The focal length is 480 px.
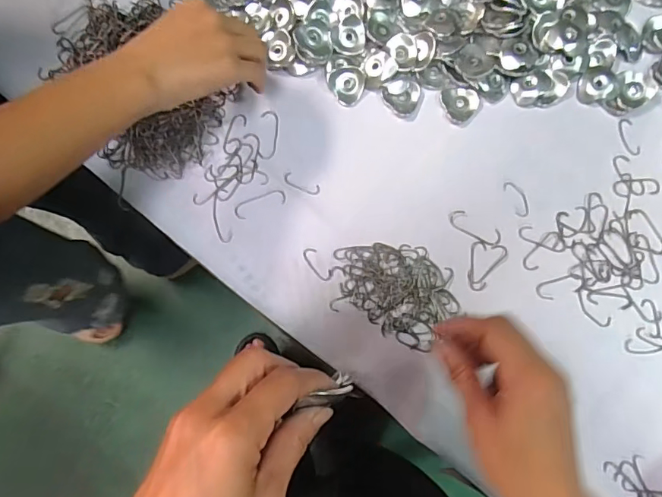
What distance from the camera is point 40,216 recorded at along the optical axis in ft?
4.200

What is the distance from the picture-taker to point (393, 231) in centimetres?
44.2

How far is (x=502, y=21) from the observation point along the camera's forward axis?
460mm

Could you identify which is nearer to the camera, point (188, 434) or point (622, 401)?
point (188, 434)

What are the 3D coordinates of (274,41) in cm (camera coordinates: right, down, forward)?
(-5.4, -19.7, 46.0)

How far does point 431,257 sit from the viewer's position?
43.7cm

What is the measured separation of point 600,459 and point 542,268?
0.167m

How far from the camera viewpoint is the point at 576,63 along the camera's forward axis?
0.458 meters

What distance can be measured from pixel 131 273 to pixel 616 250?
1.016 m

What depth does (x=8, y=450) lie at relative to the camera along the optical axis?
130.6cm

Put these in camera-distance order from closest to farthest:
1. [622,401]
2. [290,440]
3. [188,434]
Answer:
[188,434] → [290,440] → [622,401]

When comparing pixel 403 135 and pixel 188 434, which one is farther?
pixel 403 135

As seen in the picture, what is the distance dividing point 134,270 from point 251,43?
875 millimetres

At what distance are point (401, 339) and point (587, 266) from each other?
18.1 cm

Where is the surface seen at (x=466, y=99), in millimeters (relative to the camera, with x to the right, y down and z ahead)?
(128, -141, 455)

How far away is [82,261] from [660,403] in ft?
2.306

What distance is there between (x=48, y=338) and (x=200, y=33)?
125.3 cm

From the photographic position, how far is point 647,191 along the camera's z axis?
44.5 cm

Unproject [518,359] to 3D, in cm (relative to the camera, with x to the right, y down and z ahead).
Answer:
(10.8, 6.4, 27.8)

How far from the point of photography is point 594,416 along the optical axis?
415 mm

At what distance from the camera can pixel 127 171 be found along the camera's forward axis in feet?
1.471

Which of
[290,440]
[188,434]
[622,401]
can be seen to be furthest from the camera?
[622,401]
